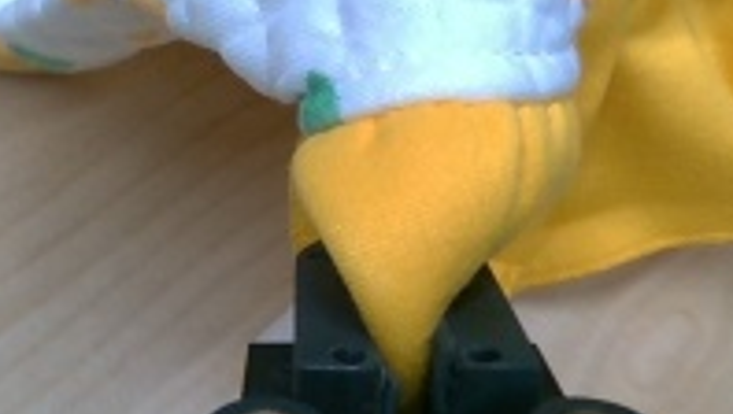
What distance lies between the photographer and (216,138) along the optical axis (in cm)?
21.0

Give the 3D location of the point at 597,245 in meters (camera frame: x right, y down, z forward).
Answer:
(0.054, 0.009, 0.192)

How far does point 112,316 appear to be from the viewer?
7.08 inches

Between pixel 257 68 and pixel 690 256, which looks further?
pixel 690 256

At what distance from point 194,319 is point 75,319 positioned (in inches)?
1.07

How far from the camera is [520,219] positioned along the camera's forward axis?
0.10m

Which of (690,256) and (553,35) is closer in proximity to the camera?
(553,35)

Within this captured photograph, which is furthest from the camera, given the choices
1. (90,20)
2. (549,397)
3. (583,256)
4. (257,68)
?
(583,256)

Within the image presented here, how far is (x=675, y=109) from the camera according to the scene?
17.6 centimetres

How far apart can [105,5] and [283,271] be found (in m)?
0.07

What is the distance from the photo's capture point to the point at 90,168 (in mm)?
201

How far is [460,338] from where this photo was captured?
0.09 m

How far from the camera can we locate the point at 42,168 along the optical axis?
7.83 inches

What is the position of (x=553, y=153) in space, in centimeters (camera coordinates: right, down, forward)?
(2.2, -0.6, 9.6)

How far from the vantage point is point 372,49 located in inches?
3.72

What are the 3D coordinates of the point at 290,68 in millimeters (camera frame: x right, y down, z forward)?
(-9, -17, 98)

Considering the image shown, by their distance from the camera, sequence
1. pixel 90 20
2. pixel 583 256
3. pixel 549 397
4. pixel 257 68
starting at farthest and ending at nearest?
pixel 583 256, pixel 90 20, pixel 257 68, pixel 549 397

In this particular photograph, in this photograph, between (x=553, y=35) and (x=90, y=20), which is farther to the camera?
(x=90, y=20)

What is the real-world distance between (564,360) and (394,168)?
0.375 ft

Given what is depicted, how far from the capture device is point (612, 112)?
0.588 ft

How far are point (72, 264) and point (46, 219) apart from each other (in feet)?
0.05

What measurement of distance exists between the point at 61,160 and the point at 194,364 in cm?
6.6
